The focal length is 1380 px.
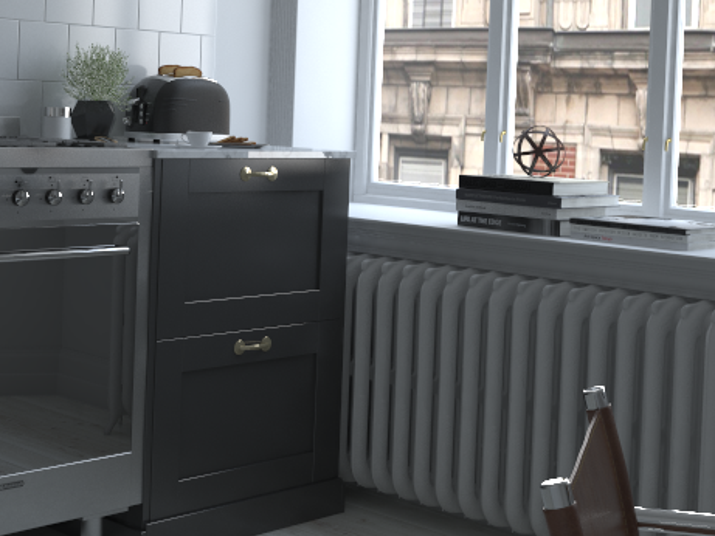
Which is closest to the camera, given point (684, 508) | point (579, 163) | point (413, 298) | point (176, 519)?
point (684, 508)

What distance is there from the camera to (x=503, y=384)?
12.5 ft

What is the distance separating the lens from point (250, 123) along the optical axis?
4.42m

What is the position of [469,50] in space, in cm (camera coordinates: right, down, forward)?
(36, -69, 436)

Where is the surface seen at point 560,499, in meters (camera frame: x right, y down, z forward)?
(0.17, 0.20, 1.22)

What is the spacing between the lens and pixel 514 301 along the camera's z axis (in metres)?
3.59

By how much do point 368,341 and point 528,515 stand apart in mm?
662

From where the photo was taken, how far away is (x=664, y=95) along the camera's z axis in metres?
3.87

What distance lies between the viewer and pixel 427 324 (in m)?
3.78

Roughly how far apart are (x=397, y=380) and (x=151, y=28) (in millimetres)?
1282

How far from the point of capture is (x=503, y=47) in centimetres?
423

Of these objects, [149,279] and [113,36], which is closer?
[149,279]

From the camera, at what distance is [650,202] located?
3.92 m

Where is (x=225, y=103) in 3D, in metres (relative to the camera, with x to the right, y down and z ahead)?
(-0.39, -0.49, 4.02)

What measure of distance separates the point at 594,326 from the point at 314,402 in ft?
2.88

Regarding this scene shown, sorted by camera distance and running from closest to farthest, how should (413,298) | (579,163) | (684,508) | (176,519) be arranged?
(684,508)
(176,519)
(413,298)
(579,163)

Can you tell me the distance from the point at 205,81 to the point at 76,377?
1096 mm

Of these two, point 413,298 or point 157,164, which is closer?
point 157,164

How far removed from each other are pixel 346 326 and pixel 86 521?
3.20ft

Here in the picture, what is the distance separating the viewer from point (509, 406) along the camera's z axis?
360 centimetres

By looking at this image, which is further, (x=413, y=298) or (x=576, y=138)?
(x=576, y=138)

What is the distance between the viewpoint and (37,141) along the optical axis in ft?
10.7

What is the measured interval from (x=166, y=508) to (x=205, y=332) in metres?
0.45
